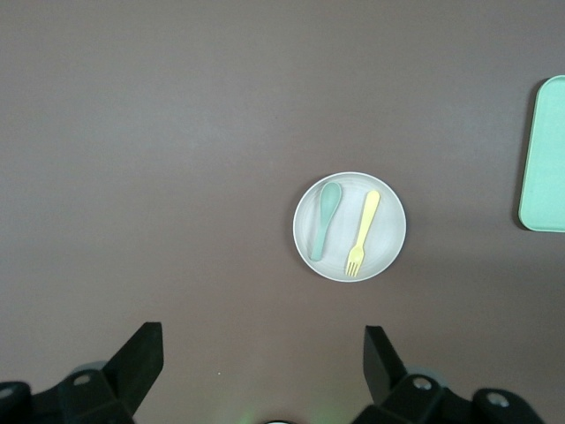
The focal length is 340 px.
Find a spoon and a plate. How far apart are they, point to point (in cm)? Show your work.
Spoon: at (330, 196), depth ≈ 61.0 cm
Plate: at (387, 231), depth ≈ 62.4 cm
Offset across the image ≈ 12.3 cm
Depth offset = 62.4 - 61.0 = 1.4 cm
Straight-line distance = √(offset across the image² + depth offset²) = √(12.3² + 1.4²) = 12.4 cm
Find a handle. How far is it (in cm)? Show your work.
Position in the image: (372, 200)
Edge pixels: (361, 245), (374, 191)
Span in pixels = √((374 - 361)² + (245 - 191)²) = 56 px
Actual span ≈ 10.0 cm
Distance = focal length × actual span / span in pixels = 340 × 10.0 / 56 = 60.7 cm
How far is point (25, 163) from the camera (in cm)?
63.9
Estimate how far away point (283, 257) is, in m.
0.65
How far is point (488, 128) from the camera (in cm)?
59.7
